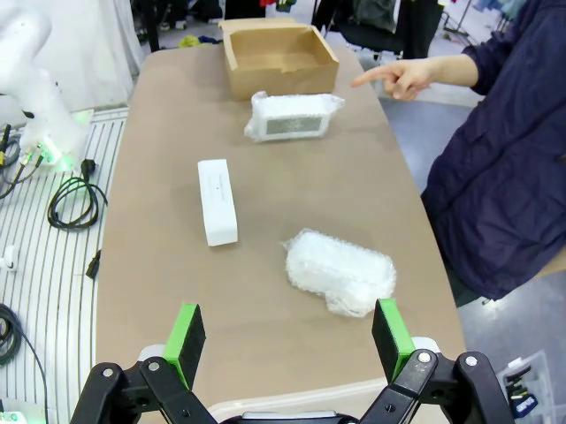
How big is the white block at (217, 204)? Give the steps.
Real span ≈ 13.8 cm
Edge pixels: (212, 160), (223, 244)
Span in the image = sqrt((223 - 212)^2 + (244 - 160)^2) = 85 px
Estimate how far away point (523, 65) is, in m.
0.394
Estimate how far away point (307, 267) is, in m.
0.433
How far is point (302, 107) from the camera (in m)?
0.586
